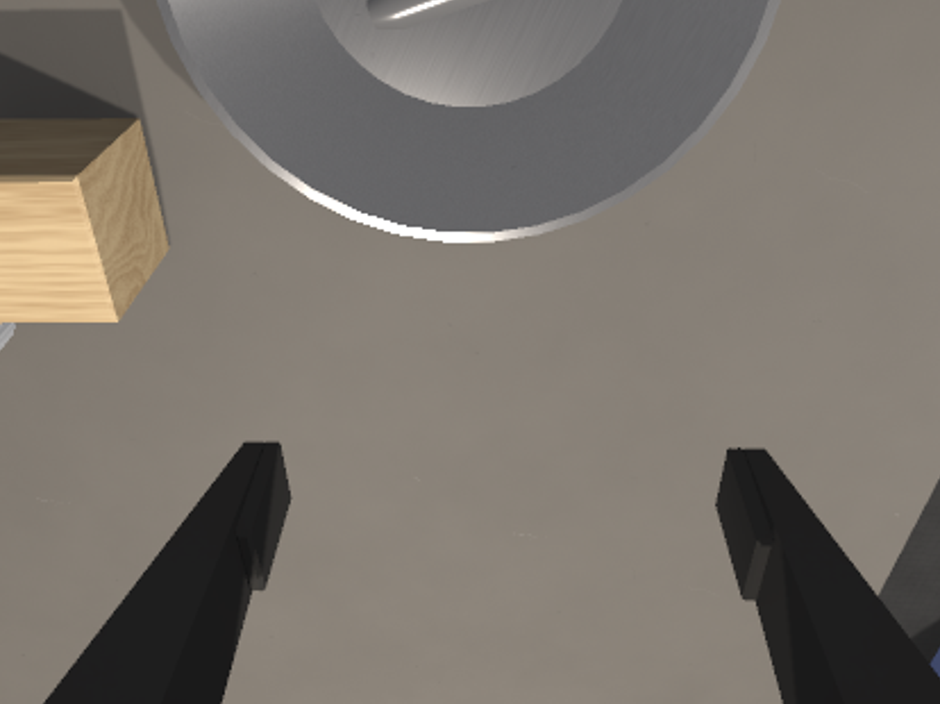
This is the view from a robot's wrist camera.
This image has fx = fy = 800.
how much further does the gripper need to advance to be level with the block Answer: 108 mm.
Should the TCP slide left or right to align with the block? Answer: Left.
